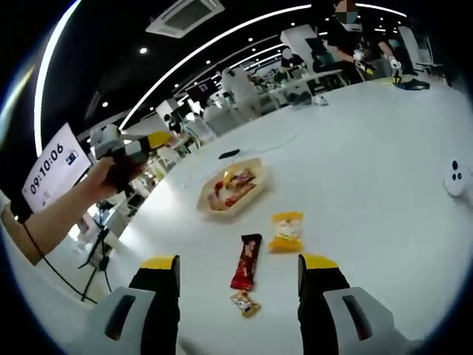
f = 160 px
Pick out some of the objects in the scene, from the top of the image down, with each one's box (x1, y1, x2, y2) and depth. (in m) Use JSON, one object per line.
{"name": "white ghost toy", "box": [315, 95, 329, 106], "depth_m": 0.612}
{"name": "beige paper tray", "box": [197, 158, 268, 216], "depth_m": 0.431}
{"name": "yellow snack packet", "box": [268, 212, 304, 254], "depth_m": 0.223}
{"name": "red chocolate bar", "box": [231, 234, 262, 291], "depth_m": 0.194}

